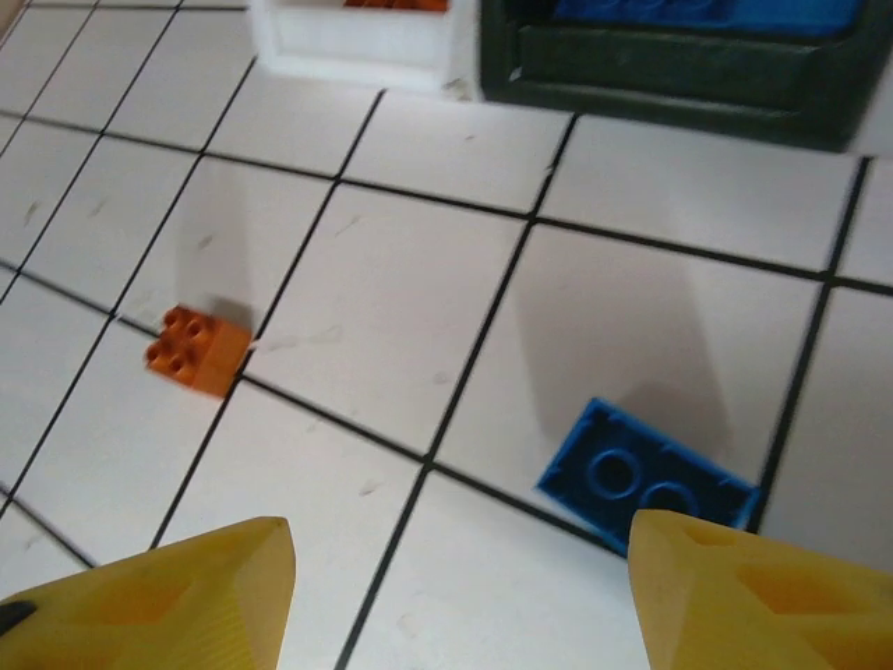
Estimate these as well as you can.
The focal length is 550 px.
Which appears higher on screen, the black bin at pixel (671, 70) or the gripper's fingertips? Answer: the black bin at pixel (671, 70)
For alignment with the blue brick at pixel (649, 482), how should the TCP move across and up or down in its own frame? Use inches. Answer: 2.1 in to the right, 1.1 in down
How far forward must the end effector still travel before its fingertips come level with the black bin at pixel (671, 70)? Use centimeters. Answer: roughly 11.9 cm
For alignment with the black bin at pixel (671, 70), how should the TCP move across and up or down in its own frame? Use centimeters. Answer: 6.7 cm to the right, 7.2 cm up
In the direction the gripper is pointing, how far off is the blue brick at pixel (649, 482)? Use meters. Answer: roughly 0.048 m
